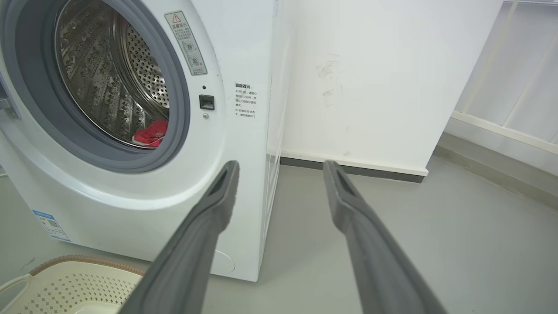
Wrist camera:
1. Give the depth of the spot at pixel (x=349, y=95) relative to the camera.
0.855 metres
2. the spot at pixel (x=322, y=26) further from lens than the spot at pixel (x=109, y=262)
yes
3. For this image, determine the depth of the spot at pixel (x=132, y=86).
0.726 metres
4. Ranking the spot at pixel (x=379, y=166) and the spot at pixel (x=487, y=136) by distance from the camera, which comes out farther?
the spot at pixel (x=487, y=136)
